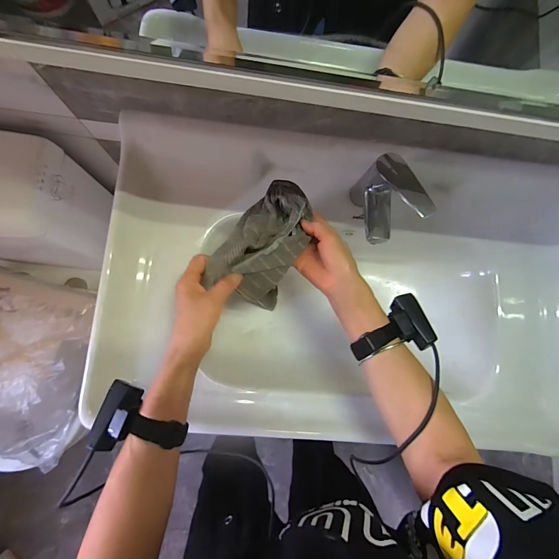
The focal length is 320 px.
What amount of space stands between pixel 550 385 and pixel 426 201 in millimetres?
419

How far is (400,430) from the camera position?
1.277 ft

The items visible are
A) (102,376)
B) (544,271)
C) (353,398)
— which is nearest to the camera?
(102,376)

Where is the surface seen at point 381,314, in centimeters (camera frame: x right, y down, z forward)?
(13.3, 4.5, 41.5)

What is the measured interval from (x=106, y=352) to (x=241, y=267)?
256mm

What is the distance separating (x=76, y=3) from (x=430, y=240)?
1914 millimetres

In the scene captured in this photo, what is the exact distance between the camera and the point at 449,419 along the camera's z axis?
37.1 cm

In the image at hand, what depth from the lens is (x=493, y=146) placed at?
20.63 inches

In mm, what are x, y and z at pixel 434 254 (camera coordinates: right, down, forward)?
(326, -52, 667)

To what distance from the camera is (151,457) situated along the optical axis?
12.80 inches

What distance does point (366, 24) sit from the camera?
0.663 m

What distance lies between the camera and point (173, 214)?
0.526 metres

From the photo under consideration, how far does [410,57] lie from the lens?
447mm

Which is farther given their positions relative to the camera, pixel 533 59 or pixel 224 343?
pixel 533 59

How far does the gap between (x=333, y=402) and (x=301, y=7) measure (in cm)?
81.1

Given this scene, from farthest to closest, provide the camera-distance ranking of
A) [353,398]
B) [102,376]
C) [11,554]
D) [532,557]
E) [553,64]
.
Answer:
[11,554] > [553,64] > [353,398] > [102,376] > [532,557]

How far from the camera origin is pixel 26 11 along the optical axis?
1.382m

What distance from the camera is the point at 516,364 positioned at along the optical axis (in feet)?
1.918

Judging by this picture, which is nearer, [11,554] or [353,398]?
[353,398]

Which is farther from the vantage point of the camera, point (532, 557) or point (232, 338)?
point (232, 338)

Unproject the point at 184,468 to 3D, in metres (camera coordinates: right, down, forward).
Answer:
(-0.384, 0.758, 1.287)

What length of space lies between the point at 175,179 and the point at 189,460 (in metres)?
1.197

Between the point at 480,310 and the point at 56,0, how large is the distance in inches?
82.21
